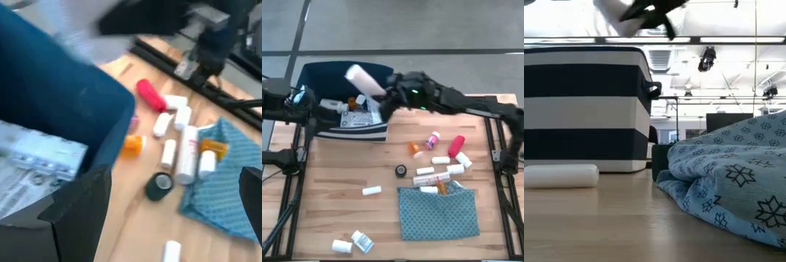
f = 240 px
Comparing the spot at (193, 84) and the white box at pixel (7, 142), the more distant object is the spot at (193, 84).
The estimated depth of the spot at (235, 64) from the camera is 107 cm.
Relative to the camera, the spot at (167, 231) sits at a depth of 48 cm.
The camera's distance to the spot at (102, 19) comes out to 19 cm.
